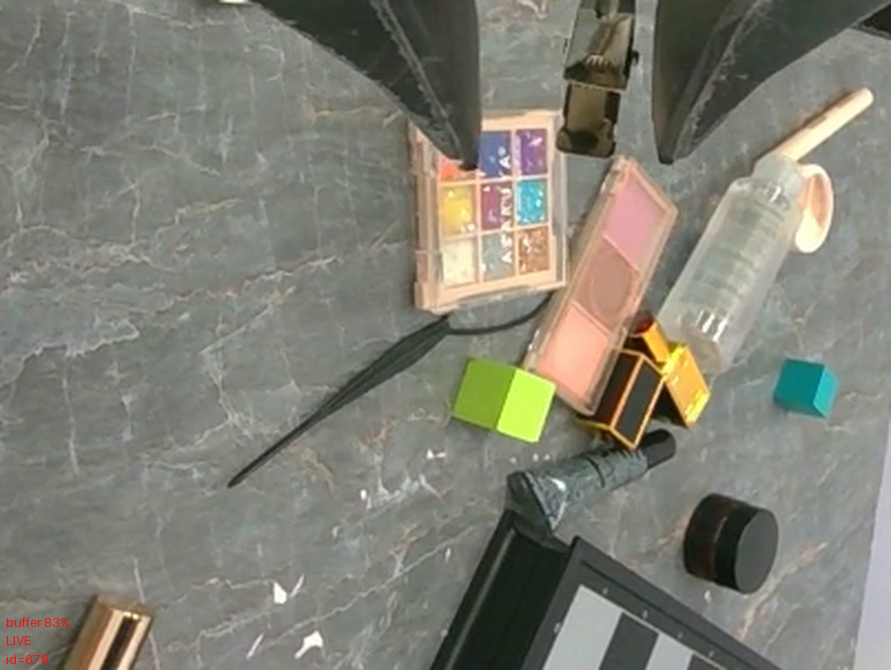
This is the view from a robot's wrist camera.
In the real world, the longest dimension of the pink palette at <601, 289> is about 10.3 centimetres.
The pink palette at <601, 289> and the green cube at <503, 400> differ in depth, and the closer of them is the green cube.
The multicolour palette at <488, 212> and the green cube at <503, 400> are 7.0 centimetres apart.
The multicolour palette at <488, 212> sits 35.8 centimetres from the camera.
